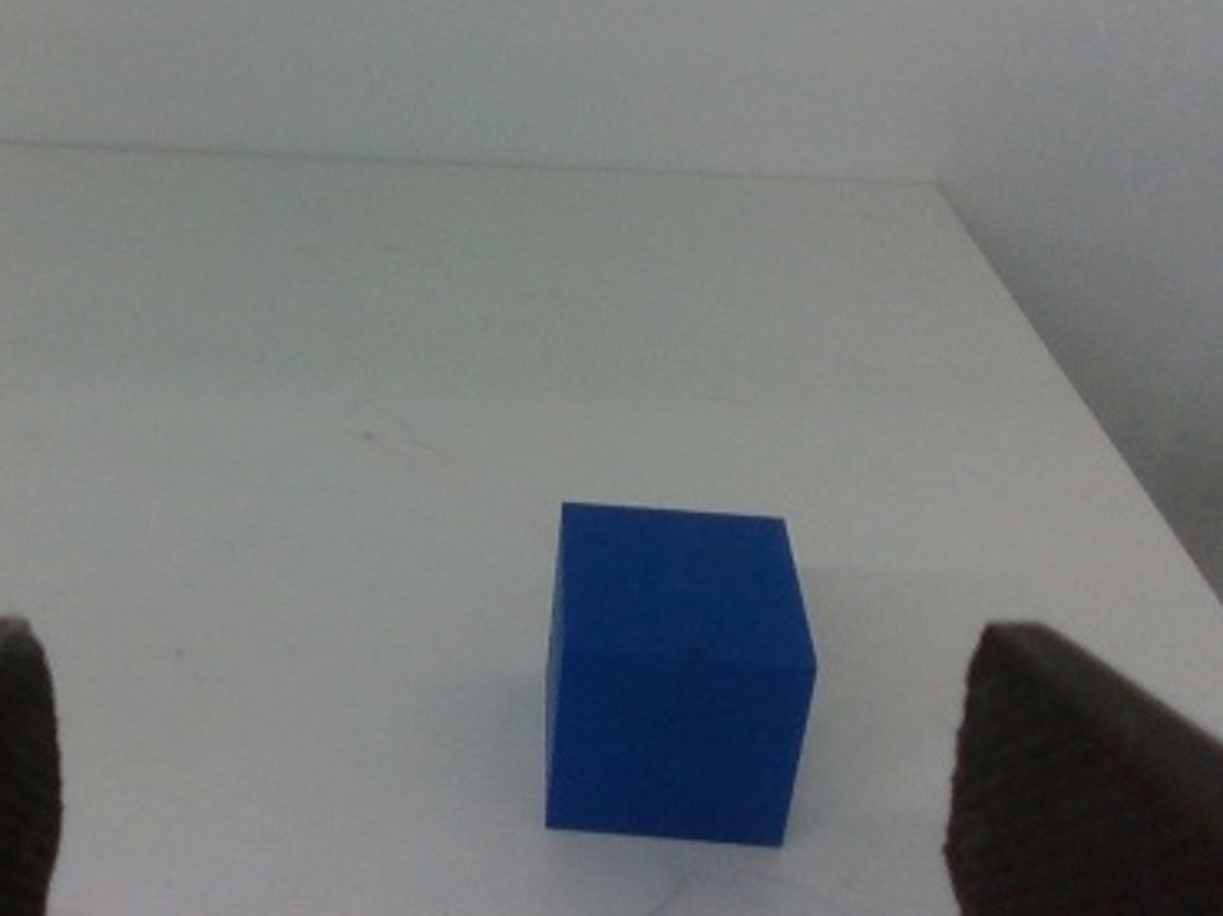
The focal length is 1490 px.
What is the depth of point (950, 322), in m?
0.531
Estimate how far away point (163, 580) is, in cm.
38.4
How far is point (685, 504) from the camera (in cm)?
42.4
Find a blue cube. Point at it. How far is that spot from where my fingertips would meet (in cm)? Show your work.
Where the fingertips would meet: at (506, 731), depth ≈ 11.9 cm
Blue cube: at (679, 669), depth ≈ 28.6 cm
Forward = object depth − fingertip depth = 28.6 − 11.9 = 16.7 cm
Right of the fingertips ≈ 4.3 cm
Down from the fingertips ≈ 3.3 cm
Straight-line distance = √(forward² + right² + down²) = √(16.7² + 4.3² + 3.3²) = 17.6 cm
